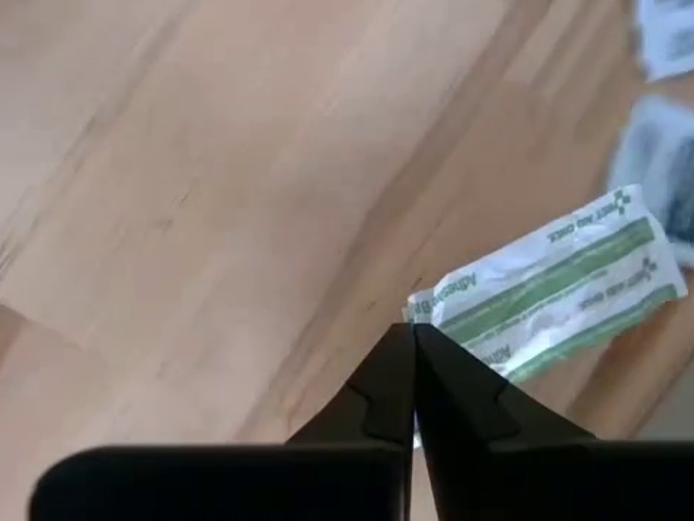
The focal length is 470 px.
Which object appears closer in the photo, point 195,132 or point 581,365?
point 195,132

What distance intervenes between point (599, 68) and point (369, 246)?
99 millimetres

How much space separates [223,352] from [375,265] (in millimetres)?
54

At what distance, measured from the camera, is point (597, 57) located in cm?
15.3

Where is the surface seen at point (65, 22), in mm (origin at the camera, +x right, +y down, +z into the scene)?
(-78, -66, 133)

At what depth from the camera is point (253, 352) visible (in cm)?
14.8

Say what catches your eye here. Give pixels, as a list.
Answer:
- narrow green-and-white striped paper packet (560, 284)

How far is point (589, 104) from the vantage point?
154mm

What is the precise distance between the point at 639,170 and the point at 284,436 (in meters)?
0.15

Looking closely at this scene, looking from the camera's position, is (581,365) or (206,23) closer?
(206,23)

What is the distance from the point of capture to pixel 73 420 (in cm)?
14.3

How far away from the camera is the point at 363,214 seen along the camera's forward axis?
148mm

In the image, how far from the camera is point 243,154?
0.14 m

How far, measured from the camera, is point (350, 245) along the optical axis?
0.15m

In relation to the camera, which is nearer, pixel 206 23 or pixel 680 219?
pixel 206 23

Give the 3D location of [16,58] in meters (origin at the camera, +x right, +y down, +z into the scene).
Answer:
(-0.091, -0.055, 0.132)

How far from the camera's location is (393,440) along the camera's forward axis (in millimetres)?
57

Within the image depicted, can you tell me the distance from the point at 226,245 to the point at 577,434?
11.2 centimetres
